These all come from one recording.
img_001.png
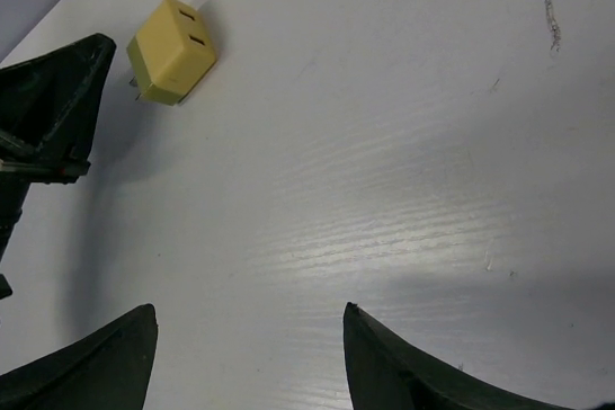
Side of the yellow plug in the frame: left.
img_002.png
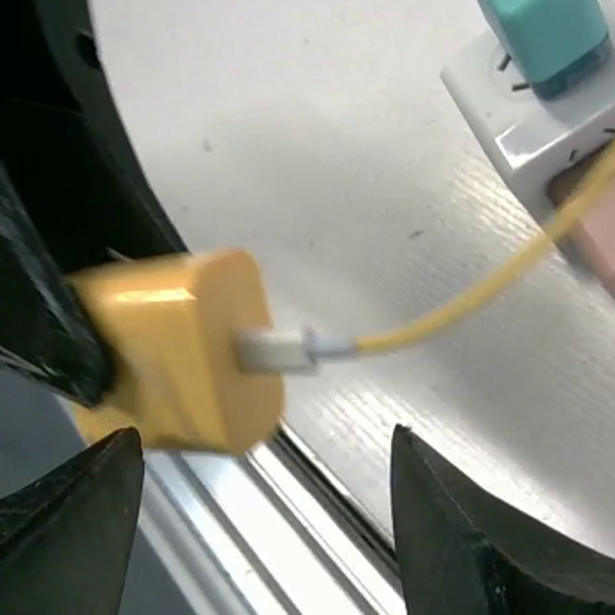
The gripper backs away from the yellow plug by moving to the right.
